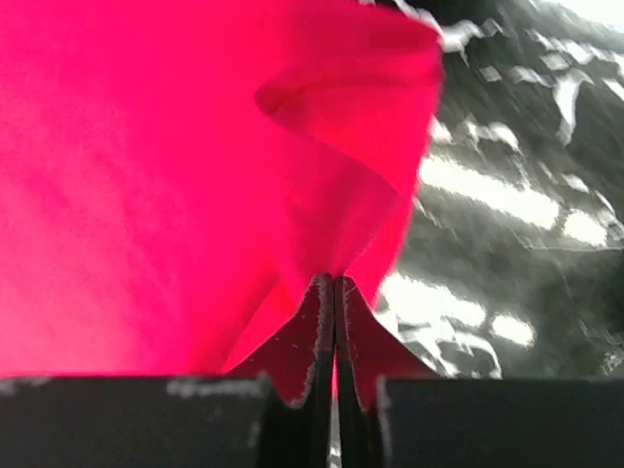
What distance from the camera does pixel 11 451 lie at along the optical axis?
0.033 m

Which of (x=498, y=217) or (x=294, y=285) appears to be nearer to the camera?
(x=498, y=217)

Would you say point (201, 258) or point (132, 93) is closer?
point (132, 93)

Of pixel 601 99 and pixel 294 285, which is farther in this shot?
pixel 294 285

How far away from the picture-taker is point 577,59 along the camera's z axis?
0.514 ft

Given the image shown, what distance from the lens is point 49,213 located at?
256mm

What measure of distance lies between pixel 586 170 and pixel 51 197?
232 mm

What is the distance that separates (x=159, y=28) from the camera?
0.611 ft

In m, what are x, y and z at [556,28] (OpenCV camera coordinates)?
(0.076, -0.064, 0.153)

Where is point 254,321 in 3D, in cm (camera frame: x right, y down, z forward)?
(-2.9, 4.5, 26.7)

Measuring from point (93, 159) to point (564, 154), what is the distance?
191 mm

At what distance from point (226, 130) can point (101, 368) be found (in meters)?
0.195

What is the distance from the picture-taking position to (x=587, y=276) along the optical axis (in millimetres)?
201

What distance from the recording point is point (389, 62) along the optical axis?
0.172 metres

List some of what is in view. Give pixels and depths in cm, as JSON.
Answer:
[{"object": "fabric", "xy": [113, 138], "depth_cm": 21.9}]

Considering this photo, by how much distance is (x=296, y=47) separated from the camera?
178mm

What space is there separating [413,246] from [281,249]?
58 mm

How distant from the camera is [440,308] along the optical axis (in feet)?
0.752
